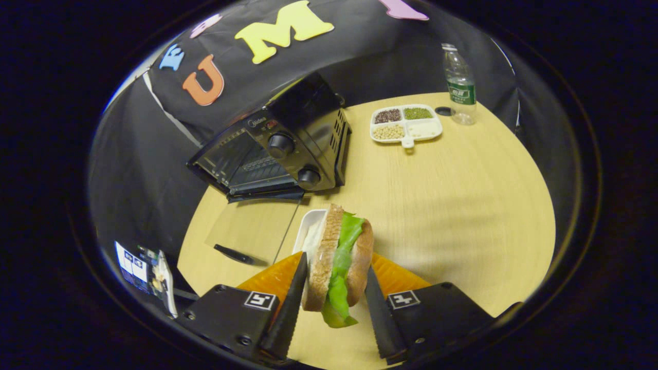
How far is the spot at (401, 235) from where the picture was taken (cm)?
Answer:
19.7 centimeters
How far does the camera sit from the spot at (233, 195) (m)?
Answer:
0.373 meters
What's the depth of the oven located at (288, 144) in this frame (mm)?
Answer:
187 millimeters
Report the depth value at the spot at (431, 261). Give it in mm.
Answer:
155 millimeters
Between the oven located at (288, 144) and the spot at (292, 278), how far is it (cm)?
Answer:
16.2 centimeters
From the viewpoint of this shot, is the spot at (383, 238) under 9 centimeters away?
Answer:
no
